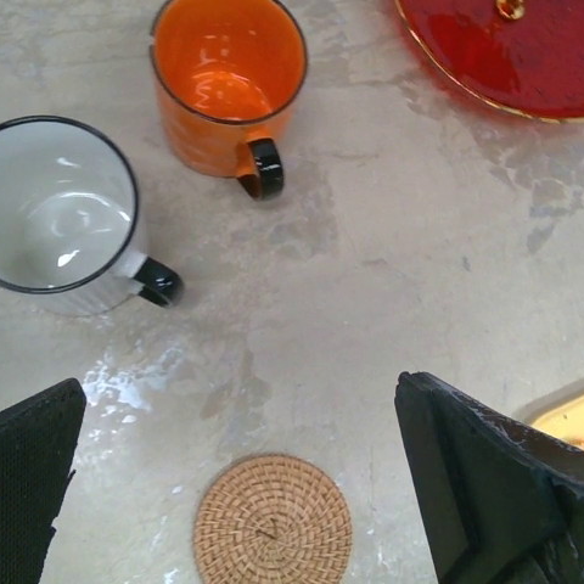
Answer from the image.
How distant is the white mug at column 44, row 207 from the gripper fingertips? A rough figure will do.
Around 0.25 m, I'd say.
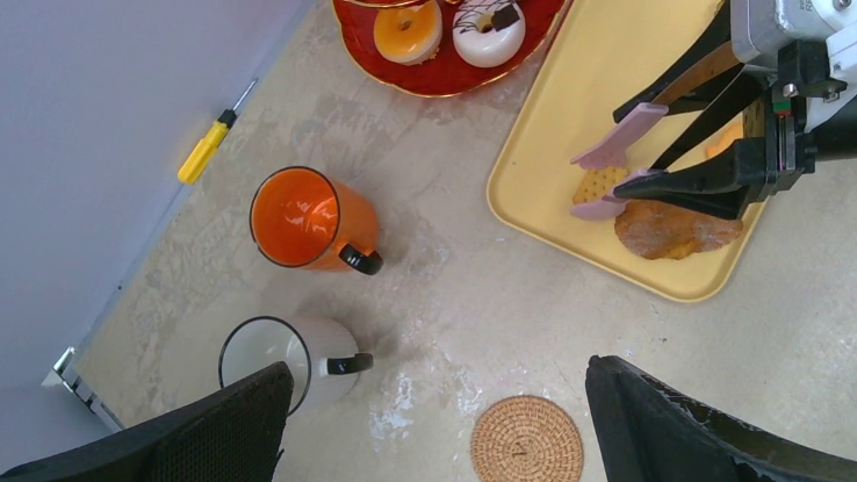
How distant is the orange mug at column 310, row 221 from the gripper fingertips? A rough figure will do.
Around 0.38 m, I'd say.
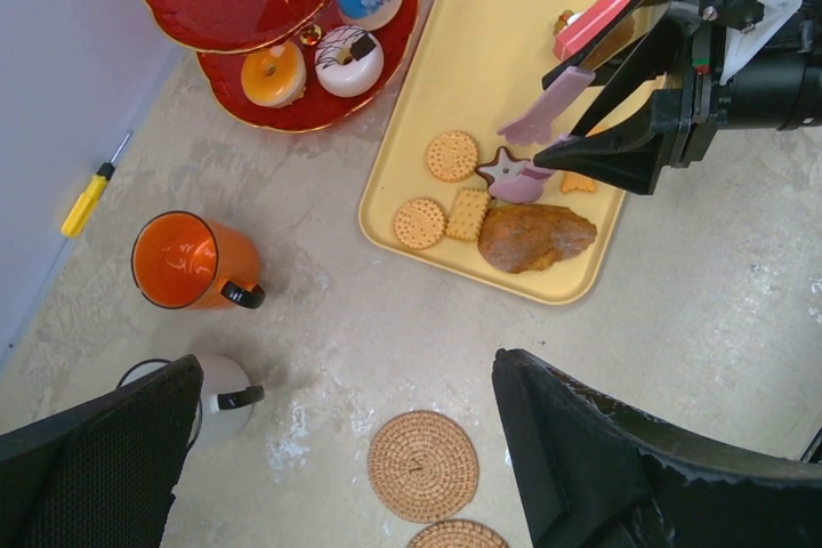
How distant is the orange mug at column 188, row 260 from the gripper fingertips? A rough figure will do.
Around 0.37 m, I'd say.
